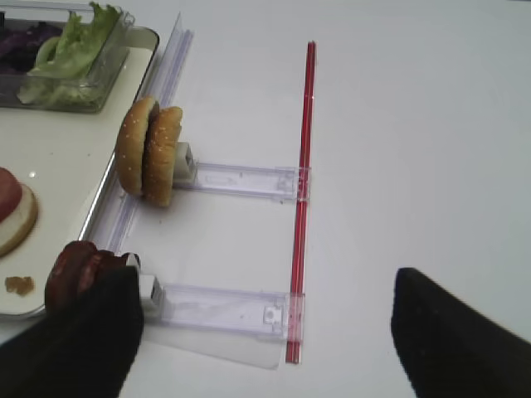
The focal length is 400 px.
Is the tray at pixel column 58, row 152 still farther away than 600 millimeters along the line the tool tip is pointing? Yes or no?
No.
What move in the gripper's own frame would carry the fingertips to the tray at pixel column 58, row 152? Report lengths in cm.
left 21.3; down 4.8; forward 30.4
